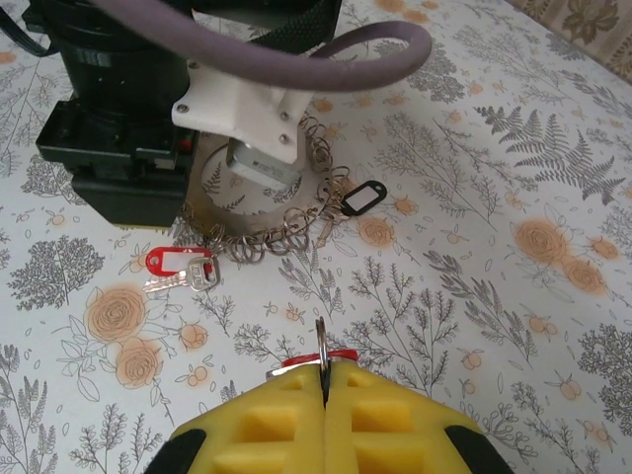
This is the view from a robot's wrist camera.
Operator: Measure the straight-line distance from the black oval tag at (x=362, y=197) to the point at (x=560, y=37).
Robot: ~43.4 cm
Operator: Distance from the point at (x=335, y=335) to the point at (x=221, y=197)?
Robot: ~14.9 cm
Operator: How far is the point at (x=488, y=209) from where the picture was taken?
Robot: ~34.0 cm
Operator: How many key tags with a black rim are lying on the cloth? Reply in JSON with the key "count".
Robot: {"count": 1}
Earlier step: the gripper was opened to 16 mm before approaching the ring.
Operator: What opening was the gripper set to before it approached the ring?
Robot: 16 mm
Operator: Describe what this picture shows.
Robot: A yellow gripper holds a thin metal ring above a patterned cloth, with key tags, a key, a large ring strung with small metal rings and part of a dark robotic device nearby.
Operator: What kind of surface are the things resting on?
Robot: A white cloth with a floral and leaf print
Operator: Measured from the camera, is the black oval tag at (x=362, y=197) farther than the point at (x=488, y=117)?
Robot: No
